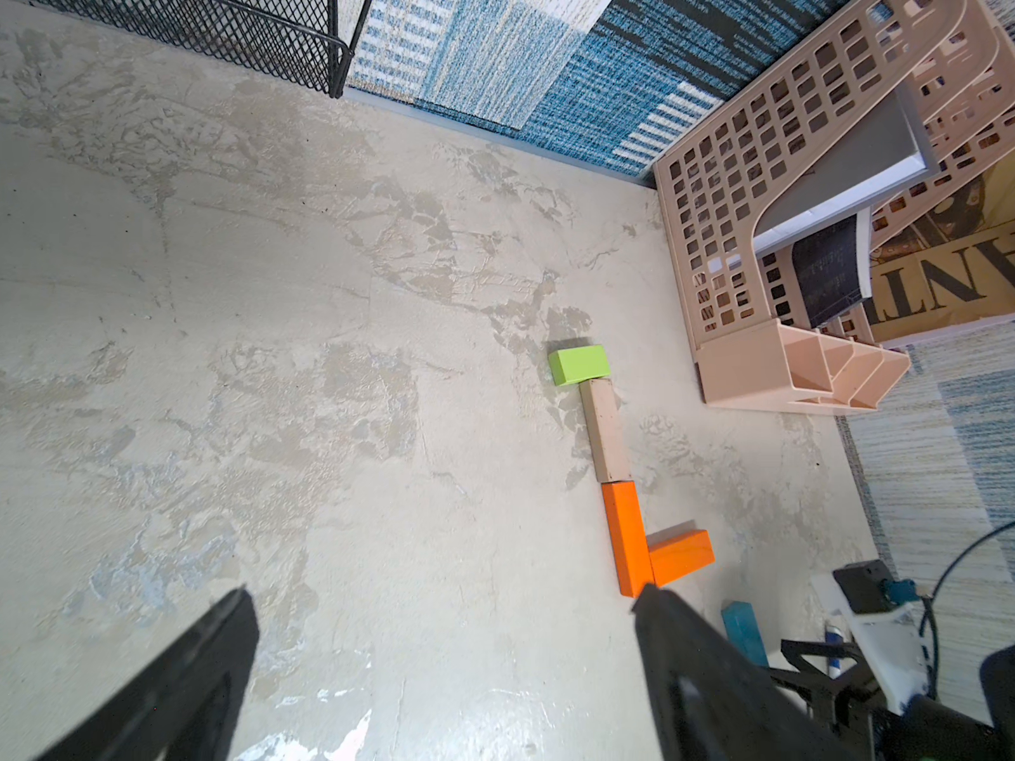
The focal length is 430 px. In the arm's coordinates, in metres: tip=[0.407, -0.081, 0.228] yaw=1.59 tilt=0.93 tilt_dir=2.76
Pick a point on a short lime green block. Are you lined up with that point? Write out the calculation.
Short lime green block: at (580, 363)
Where the gripper would land if lowered vertically: (312, 570)
Error right in the picture ≈ 0.217 m
Error up in the picture ≈ 0.162 m
Picture right, in the arm's axes = (cos(yaw), sin(yaw)) = (cos(1.59), sin(1.59)) = (-0.019, 1.000)
Picture up, in the arm's axes = (-sin(yaw), cos(yaw)) = (-1.000, -0.019)
Move = error right * picture right + error up * picture up = 0.217 * (-0.019, 1.000) + 0.162 * (-1.000, -0.019) = (-0.166, 0.214) m
New position = tip + move = (0.407, -0.081) + (-0.166, 0.214) = (0.241, 0.133) m
Length of the move = sqrt((-0.166)^2 + 0.214^2) = 0.271 m
Lined up (within 0.02 m)? 0.271 >= 0.02, so no
